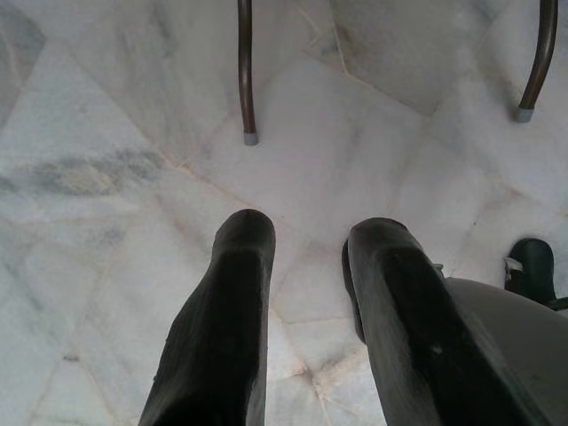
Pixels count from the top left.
The real-world distance between the floor at pixel 106,106 and the spot at 308,100 is approximately 372 mm.
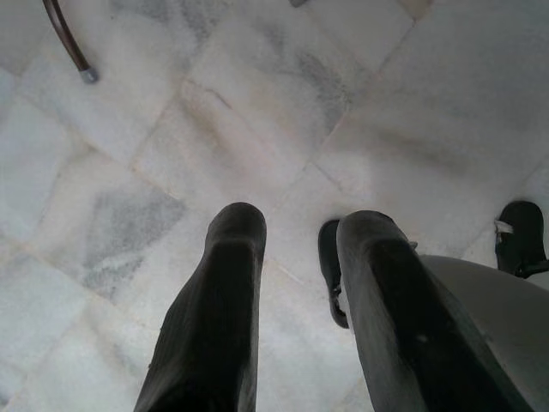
The real-world distance between the spot at 531,172 and the pale marble floor tiles at pixel 172,129 is approximately 618 mm.
